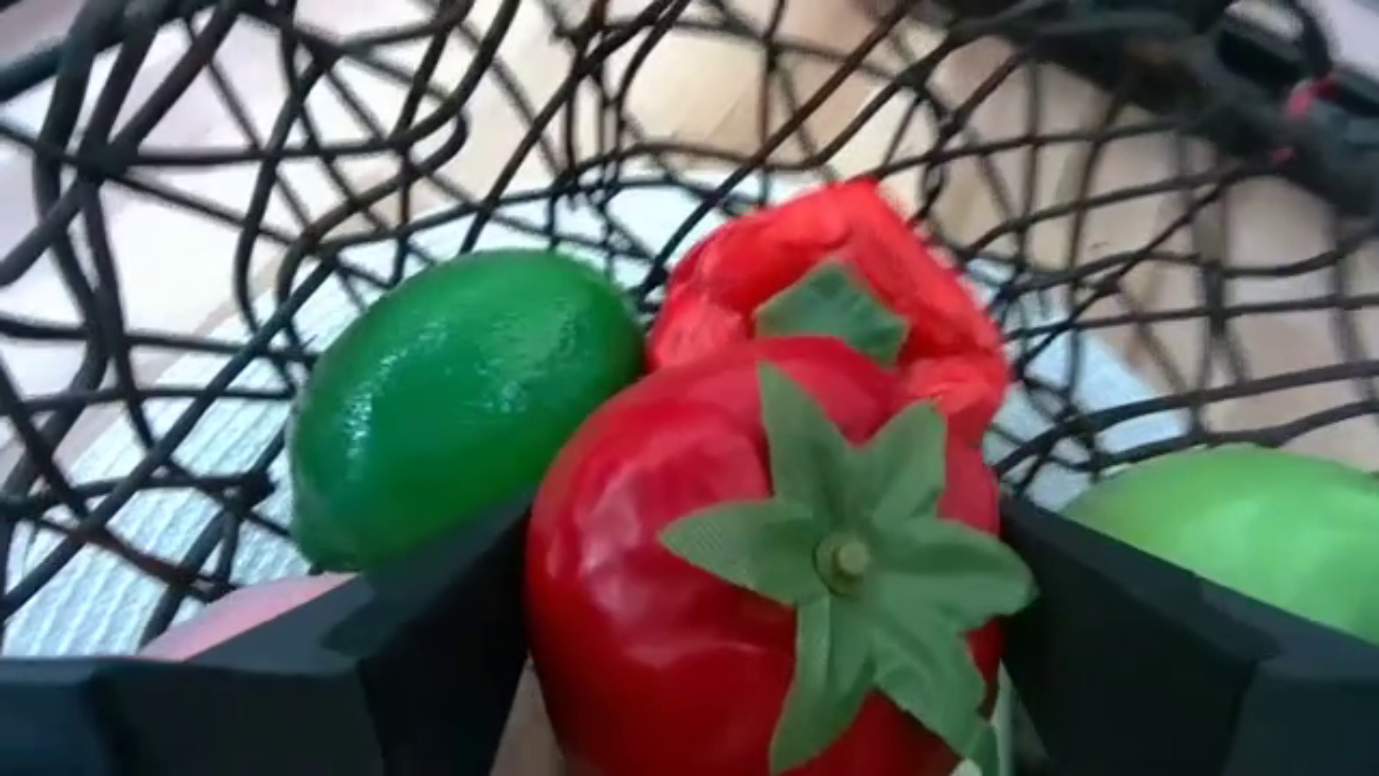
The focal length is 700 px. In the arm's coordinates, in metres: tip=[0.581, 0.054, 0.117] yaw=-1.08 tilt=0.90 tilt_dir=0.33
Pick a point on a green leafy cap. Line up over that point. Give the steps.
Green leafy cap: at (733, 561)
Going straight down, the gripper lands at: (760, 516)
Gap right in the picture ≈ -0.013 m
Gap up in the picture ≈ -0.017 m
Picture right, in the arm's axes = (cos(yaw), sin(yaw)) = (cos(-1.08), sin(-1.08)) = (0.471, -0.882)
Picture up, in the arm's axes = (-sin(yaw), cos(yaw)) = (0.882, 0.471)
Move = gap right · picture right + gap up · picture up = -0.013 · (0.471, -0.882) + (-0.017) · (0.882, 0.471) = (-0.021, 0.003) m
Goal = tip + move = (0.581, 0.054) + (-0.021, 0.003) = (0.560, 0.057) m
Length of the move = √((-0.021)² + 0.003²) = 0.021 m
Lined up to begin with (within 0.02 m)? 0.021 ≥ 0.02, so no
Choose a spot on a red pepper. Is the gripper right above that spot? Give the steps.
Red pepper: at (830, 261)
Going straight down, the gripper lands at: (760, 516)
Gap right in the picture ≈ 0.019 m
Gap up in the picture ≈ 0.058 m
Picture right, in the arm's axes = (cos(yaw), sin(yaw)) = (cos(-1.08), sin(-1.08)) = (0.471, -0.882)
Picture up, in the arm's axes = (-sin(yaw), cos(yaw)) = (0.882, 0.471)
Move = gap right · picture right + gap up · picture up = 0.019 · (0.471, -0.882) + 0.058 · (0.882, 0.471) = (0.060, 0.011) m
Goal = tip + move = (0.581, 0.054) + (0.060, 0.011) = (0.641, 0.065) m
Length of the move = √(0.060² + 0.011²) = 0.061 m
Lined up (within 0.02 m)? 0.061 ≥ 0.02, so no
